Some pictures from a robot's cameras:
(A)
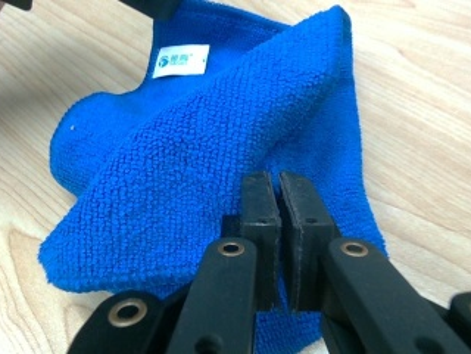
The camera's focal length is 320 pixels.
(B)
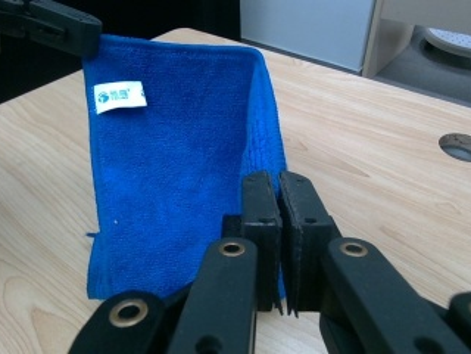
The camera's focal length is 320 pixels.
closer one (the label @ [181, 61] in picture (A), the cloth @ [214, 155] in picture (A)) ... The cloth
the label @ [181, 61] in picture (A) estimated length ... 3 centimeters
